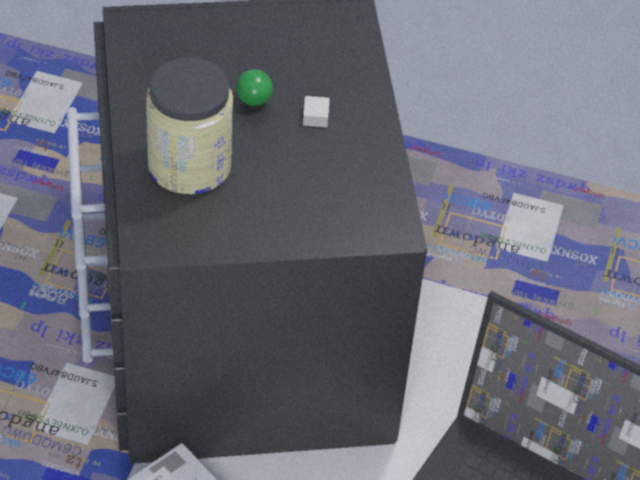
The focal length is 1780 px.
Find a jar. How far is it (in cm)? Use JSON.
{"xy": [189, 125], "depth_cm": 180.2}
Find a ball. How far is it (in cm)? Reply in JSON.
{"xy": [254, 87], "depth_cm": 194.5}
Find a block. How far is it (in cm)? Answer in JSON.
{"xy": [316, 111], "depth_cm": 195.2}
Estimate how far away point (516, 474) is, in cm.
208.4
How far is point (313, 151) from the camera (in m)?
1.93
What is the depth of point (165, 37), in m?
2.04
